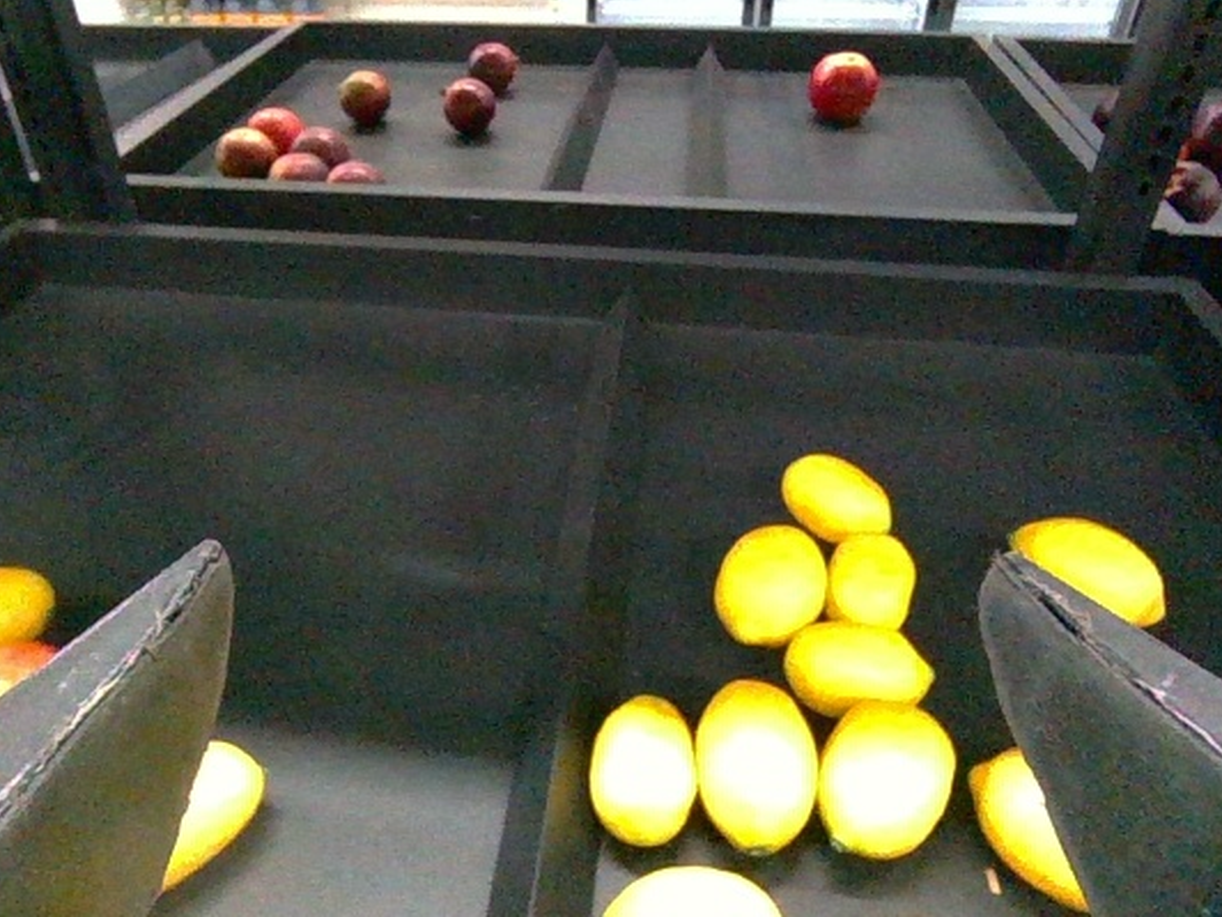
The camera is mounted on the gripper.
| width of the small yellow fruit @ (639, 777) in scene | 2.2 inches |
| the small yellow fruit @ (639, 777) z-depth | 18.8 inches |
